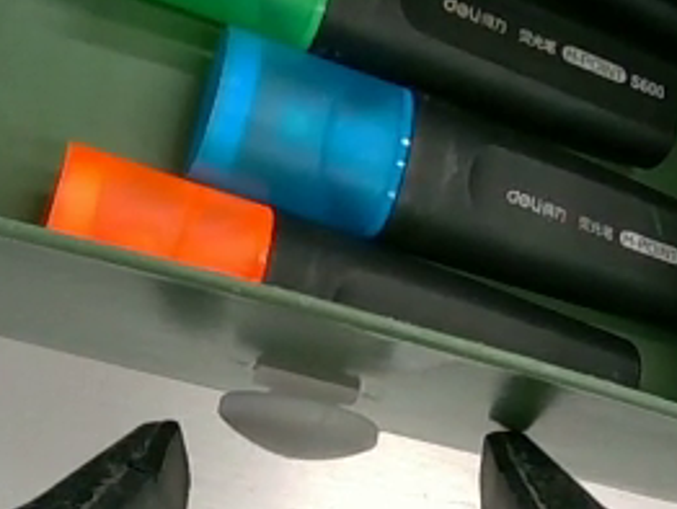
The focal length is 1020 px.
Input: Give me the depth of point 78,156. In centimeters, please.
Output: ~15.4 cm
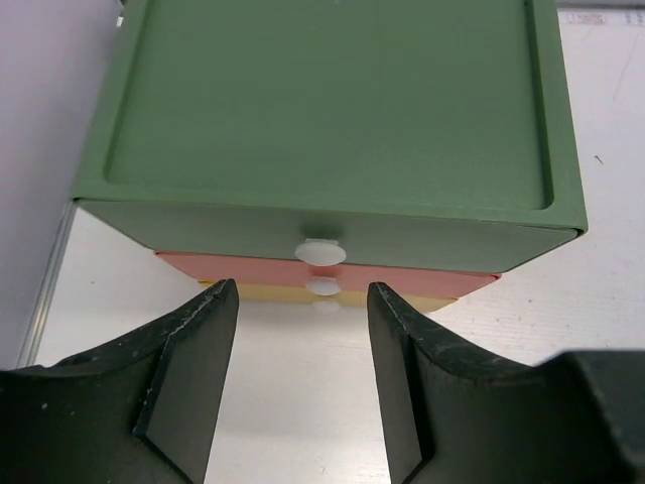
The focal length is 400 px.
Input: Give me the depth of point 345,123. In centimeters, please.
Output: ~14.8 cm
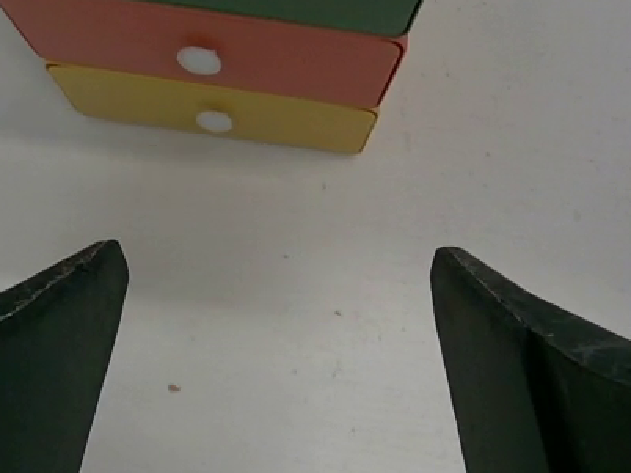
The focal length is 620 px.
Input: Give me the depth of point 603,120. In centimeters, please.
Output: ~42.4 cm
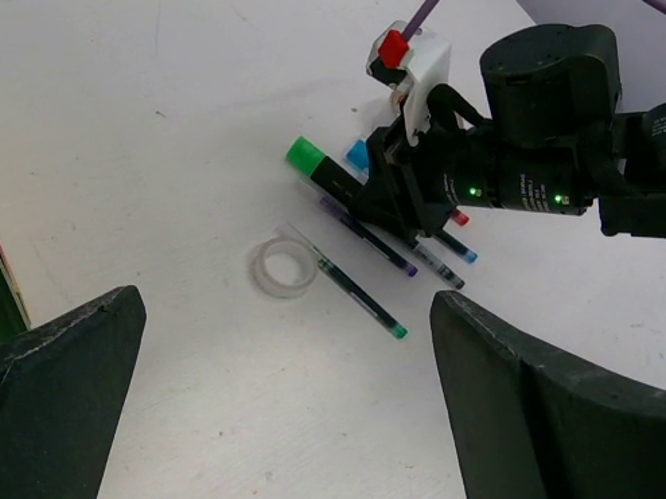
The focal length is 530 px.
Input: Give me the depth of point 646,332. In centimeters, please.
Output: ~56.6 cm
